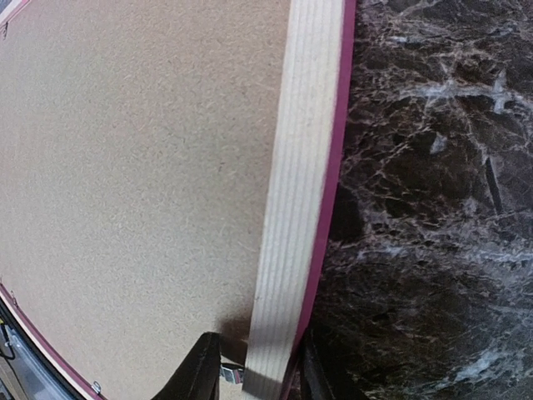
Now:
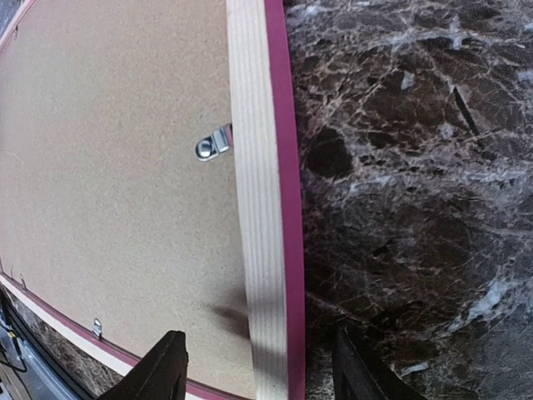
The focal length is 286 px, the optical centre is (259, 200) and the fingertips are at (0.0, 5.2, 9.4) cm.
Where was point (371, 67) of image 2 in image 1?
[399, 121]
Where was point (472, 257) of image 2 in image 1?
[470, 329]
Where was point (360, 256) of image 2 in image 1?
[359, 319]
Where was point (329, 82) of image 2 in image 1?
[349, 134]
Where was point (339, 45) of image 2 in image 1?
[365, 89]
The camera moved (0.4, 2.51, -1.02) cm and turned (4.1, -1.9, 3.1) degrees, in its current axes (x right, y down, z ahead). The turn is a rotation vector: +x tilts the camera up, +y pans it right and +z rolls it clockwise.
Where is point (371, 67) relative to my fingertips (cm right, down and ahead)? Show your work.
Match in image 1: (399, 121)
Lens distortion: too large to triangulate
Depth by eye ≈ 8.3 cm
Right of the camera ≈ 3.7 cm
Down from the camera ≈ -4.4 cm
From the fingertips = (right, down, depth) - fingertips = (3.7, -4.4, 8.3) - (0.0, 5.2, 9.4) = (3.7, -9.6, -1.1) cm
Would closing now pinch that exact spot? no
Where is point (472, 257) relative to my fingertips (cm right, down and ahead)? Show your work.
Match in image 1: (470, 329)
Lens distortion: too large to triangulate
Depth by eye ≈ 7.5 cm
Right of the camera ≈ 7.0 cm
Down from the camera ≈ 1.9 cm
From the fingertips = (right, down, depth) - fingertips = (7.0, 1.9, 7.5) - (0.0, 5.2, 9.4) = (7.0, -3.3, -1.9) cm
Would closing now pinch that exact spot? no
